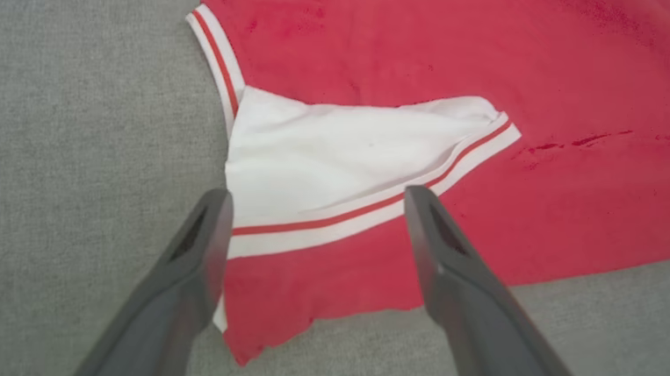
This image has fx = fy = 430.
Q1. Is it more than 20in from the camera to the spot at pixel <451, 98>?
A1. No

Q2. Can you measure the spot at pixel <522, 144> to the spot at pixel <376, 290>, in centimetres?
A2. Around 12.9cm.

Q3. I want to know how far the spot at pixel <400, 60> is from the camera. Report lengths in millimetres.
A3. 254mm or so.

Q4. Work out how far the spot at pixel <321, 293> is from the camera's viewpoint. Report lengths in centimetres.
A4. Its depth is about 19.7cm.

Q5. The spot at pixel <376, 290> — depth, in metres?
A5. The camera is 0.205m from the spot at pixel <376, 290>.

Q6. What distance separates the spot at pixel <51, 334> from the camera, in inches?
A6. About 7.2in from the camera.

